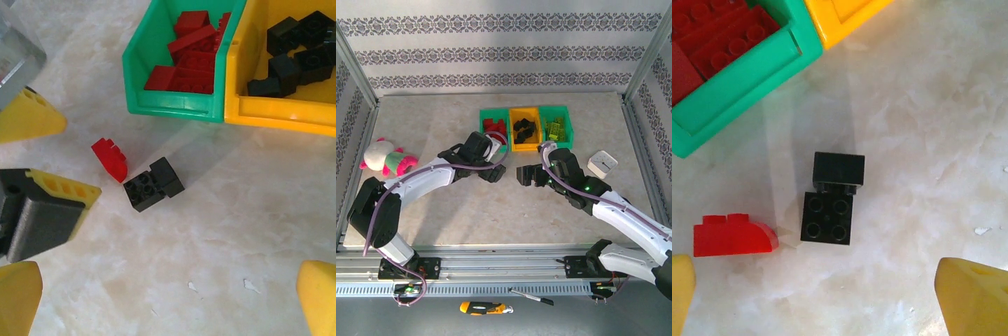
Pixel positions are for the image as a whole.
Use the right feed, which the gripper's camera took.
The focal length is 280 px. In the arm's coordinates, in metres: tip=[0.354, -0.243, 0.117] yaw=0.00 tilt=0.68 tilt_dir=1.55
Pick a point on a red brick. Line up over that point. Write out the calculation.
Red brick: at (733, 237)
Spot straight below the gripper: (812, 251)
Gap right in the image ≈ -0.047 m
Gap up in the image ≈ 0.010 m
Image right, in the arm's axes = (cos(yaw), sin(yaw)) = (cos(0.00), sin(0.00)) = (1.000, 0.000)
Image up, in the arm's axes = (-sin(yaw), cos(yaw)) = (0.000, 1.000)
Move = gap right × image right + gap up × image up = -0.047 × (1.000, 0.000) + 0.010 × (0.000, 1.000) = (-0.047, 0.010) m
New position = tip + move = (0.354, -0.243) + (-0.047, 0.010) = (0.307, -0.233) m
Length of the move = √((-0.047)² + 0.010²) = 0.048 m
Lined up to begin with (within 0.02 m)? 0.048 ≥ 0.02, so no
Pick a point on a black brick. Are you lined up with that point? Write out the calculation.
Black brick: at (827, 219)
Spot straight below the gripper: (812, 251)
Gap right in the image ≈ 0.010 m
Gap up in the image ≈ 0.021 m
Image right, in the arm's axes = (cos(yaw), sin(yaw)) = (cos(0.00), sin(0.00)) = (1.000, 0.000)
Image up, in the arm's axes = (-sin(yaw), cos(yaw)) = (0.000, 1.000)
Move = gap right × image right + gap up × image up = 0.010 × (1.000, 0.000) + 0.021 × (0.000, 1.000) = (0.010, 0.021) m
New position = tip + move = (0.354, -0.243) + (0.010, 0.021) = (0.364, -0.222) m
Length of the move = √(0.010² + 0.021²) = 0.023 m
Lined up (within 0.02 m)? 0.023 ≥ 0.02, so no
